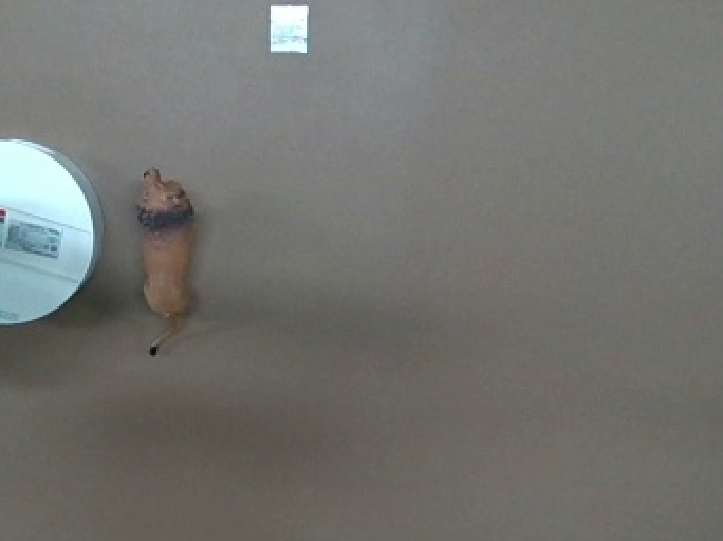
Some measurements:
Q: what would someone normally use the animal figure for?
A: it's normally used as a toy for pretend play or as a decoration.
Q: Kindly provide the distance between the point at (297, 487) and the small white paper square at (290, 28). I need it in cm. A rough figure will do.
A: 31 cm
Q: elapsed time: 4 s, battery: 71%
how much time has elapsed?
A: 4 seconds have elapsed.
Q: Give me the depth of the point at (540, 362). I need it in cm. A rough figure will do.
A: 59 cm
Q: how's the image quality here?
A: a bit dim and soft
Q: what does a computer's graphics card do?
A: it processes and renders the images that get shown on the screen.
Q: Does the gap between the lens and the point at (297, 487) exceed 30 cm? (Y/N)
A: Y
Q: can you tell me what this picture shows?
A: it's a top-down view of a toy lion on a plain brownish surface, with a round white object at the left edge and a small white label near the top.
